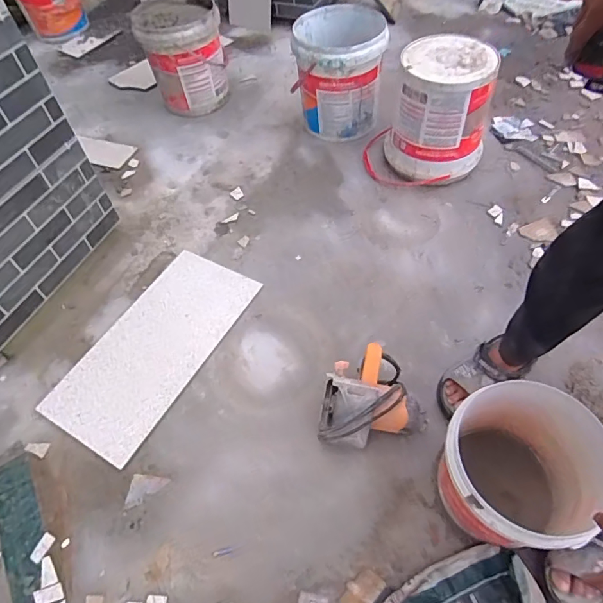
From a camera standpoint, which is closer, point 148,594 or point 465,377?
point 148,594

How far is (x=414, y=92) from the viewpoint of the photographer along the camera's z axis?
128.4cm

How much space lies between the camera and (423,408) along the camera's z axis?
3.411 feet

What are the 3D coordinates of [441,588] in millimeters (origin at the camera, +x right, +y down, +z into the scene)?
(262, 540, 838)

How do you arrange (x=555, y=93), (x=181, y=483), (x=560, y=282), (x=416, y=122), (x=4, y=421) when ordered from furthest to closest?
(x=555, y=93)
(x=416, y=122)
(x=4, y=421)
(x=181, y=483)
(x=560, y=282)

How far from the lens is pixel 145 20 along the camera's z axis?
5.123ft

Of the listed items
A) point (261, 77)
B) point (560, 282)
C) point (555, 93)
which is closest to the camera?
point (560, 282)

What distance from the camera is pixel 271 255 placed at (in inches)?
54.38

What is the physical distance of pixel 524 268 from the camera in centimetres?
125.8

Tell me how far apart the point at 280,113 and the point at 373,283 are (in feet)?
3.025

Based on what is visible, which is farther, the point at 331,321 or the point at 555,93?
the point at 555,93

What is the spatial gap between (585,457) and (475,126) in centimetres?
96.6

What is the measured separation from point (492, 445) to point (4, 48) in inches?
53.39

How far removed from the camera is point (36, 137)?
1095 millimetres

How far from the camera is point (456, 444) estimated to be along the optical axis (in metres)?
0.778

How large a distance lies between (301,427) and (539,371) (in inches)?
23.80

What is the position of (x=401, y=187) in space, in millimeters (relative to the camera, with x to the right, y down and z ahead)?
(332, -379, 1485)

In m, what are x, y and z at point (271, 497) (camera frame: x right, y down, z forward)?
(-0.067, 0.430, 0.978)

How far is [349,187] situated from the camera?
1493 mm

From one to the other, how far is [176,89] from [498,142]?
3.962 ft

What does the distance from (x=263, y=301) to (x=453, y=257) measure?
0.567 m

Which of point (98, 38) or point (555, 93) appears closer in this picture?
point (555, 93)

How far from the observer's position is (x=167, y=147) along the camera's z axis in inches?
68.48
